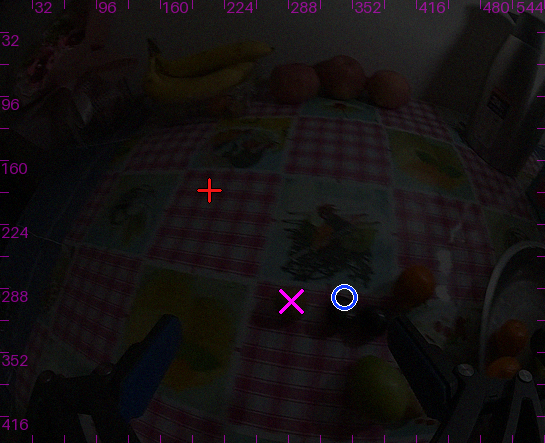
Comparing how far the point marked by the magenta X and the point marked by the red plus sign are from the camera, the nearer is the point marked by the magenta X.
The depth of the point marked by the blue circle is 18 cm.
